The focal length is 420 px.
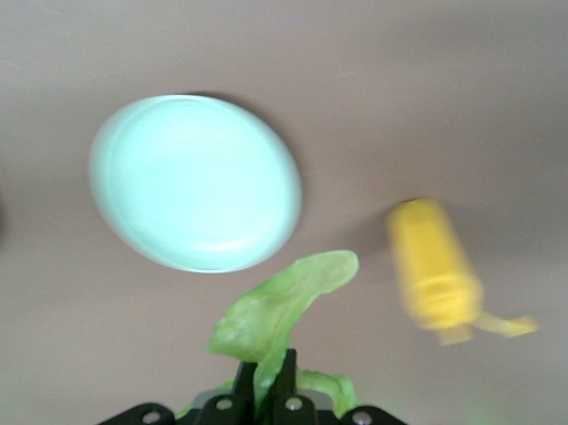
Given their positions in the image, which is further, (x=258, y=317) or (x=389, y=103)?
(x=389, y=103)

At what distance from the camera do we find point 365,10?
1.144 feet

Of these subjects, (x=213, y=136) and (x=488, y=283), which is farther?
(x=488, y=283)

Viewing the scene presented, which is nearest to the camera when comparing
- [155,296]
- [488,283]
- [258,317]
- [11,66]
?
[258,317]

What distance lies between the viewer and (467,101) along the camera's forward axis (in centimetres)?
37.7

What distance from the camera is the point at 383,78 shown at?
0.374 m

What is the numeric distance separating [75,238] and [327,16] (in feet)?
1.224

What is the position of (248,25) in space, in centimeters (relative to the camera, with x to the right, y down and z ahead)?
(-3.0, -16.2, 36.3)

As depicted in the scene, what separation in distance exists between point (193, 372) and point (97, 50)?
436 millimetres

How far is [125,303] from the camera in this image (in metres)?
0.540

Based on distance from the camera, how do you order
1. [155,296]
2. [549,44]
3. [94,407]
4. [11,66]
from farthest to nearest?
[94,407] → [155,296] → [11,66] → [549,44]

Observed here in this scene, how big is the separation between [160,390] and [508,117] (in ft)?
1.920

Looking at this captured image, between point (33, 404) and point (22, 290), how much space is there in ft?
0.807

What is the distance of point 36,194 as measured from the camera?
1.539ft

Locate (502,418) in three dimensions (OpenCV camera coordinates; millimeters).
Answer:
(327, 308, 594)

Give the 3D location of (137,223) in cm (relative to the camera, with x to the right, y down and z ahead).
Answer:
(-15.9, 1.3, 45.5)

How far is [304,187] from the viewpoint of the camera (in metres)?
0.435

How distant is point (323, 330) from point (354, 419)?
17.28 inches

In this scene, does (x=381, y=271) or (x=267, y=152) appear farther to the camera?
(x=381, y=271)

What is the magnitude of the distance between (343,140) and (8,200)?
1.251ft

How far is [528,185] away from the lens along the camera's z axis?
41.1 centimetres

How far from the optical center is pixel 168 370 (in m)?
0.598

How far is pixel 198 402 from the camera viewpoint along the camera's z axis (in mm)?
128
